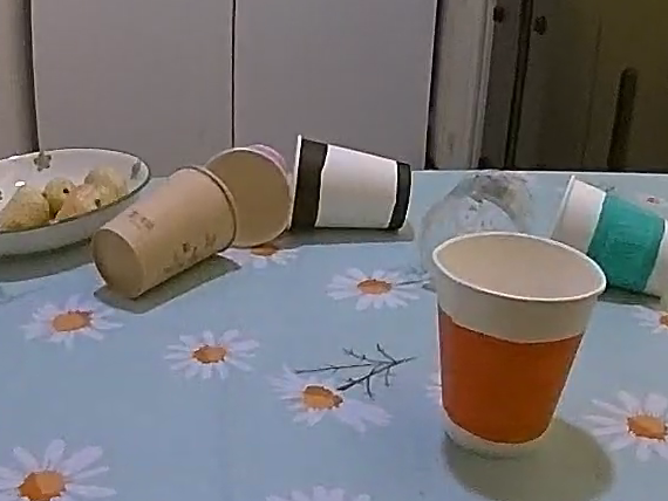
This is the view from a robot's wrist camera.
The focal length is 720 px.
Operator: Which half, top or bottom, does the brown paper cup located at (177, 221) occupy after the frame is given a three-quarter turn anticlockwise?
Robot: Top.
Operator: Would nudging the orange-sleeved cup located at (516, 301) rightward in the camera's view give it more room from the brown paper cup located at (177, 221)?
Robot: Yes.
